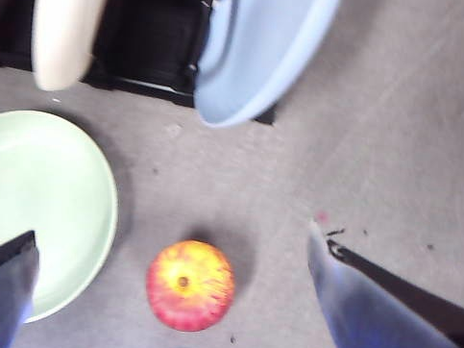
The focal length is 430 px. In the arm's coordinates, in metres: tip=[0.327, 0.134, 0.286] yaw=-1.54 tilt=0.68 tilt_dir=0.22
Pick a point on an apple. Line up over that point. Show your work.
Apple: at (190, 284)
Spot straight below the gripper: (212, 271)
Gap right in the picture ~ -0.016 m
Gap up in the picture ~ -0.010 m
Picture right, in the arm's axes = (cos(yaw), sin(yaw)) = (cos(-1.54), sin(-1.54)) = (0.031, -1.000)
Picture up, in the arm's axes = (-sin(yaw), cos(yaw)) = (1.000, 0.031)
Move = gap right * picture right + gap up * picture up = -0.016 * (0.031, -1.000) + (-0.010) * (1.000, 0.031) = (-0.010, 0.016) m
Goal = tip + move = (0.327, 0.134) + (-0.010, 0.016) = (0.317, 0.150) m
Distance to move = sqrt((-0.010)**2 + 0.016**2) = 0.019 m
Lined up already (within 0.02 m)? 0.019 < 0.02, so yes
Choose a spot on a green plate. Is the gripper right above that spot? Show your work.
Green plate: at (14, 199)
Spot straight below the gripper: (212, 271)
Gap right in the picture ~ -0.199 m
Gap up in the picture ~ 0.070 m
Picture right, in the arm's axes = (cos(yaw), sin(yaw)) = (cos(-1.54), sin(-1.54)) = (0.031, -1.000)
Picture up, in the arm's axes = (-sin(yaw), cos(yaw)) = (1.000, 0.031)
Move = gap right * picture right + gap up * picture up = -0.199 * (0.031, -1.000) + 0.070 * (1.000, 0.031) = (0.064, 0.201) m
Goal = tip + move = (0.327, 0.134) + (0.064, 0.201) = (0.391, 0.335) m
Distance to move = sqrt(0.064**2 + 0.201**2) = 0.211 m
Lined up (within 0.02 m)? 0.211 >= 0.02, so no
